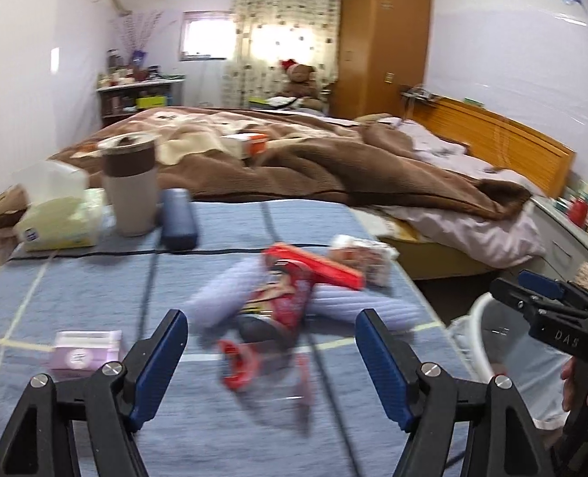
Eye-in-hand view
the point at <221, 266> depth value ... 32 cm
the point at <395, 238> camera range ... 70 cm
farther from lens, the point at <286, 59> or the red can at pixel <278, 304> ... the point at <286, 59>
